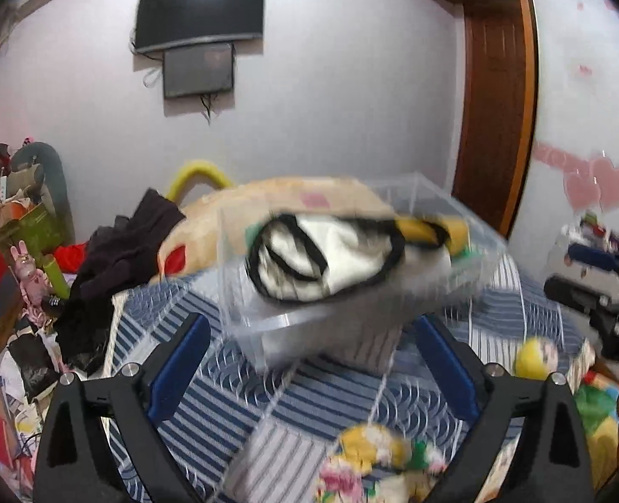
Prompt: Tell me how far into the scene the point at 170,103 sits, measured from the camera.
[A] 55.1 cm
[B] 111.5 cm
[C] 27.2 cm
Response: B

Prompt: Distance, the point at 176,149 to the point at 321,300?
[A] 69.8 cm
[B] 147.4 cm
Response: B

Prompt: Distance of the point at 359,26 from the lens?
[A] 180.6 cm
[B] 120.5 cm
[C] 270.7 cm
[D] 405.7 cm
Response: B

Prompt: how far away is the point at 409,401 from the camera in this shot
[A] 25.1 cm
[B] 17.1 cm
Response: B

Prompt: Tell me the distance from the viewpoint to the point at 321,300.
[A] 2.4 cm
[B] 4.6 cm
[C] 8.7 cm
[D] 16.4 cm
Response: D

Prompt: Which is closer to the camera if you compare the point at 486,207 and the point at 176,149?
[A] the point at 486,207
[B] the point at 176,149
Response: B

